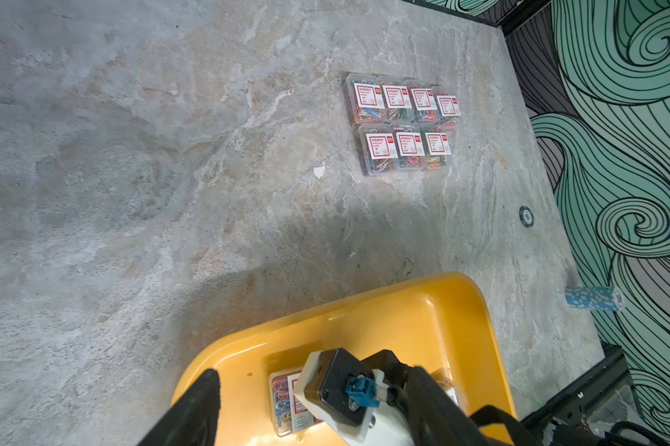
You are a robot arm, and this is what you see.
Query: how much left or right till im lined up with the shallow yellow-orange plastic tray at 423,318
A) 0.15 m right B) 0.15 m left
Result: A) 0.15 m right
Query: What distance along the pointing axis separates the jaws from the shallow yellow-orange plastic tray at 423,318?
A) 1.47 m B) 0.40 m C) 0.21 m D) 0.77 m
Result: C) 0.21 m
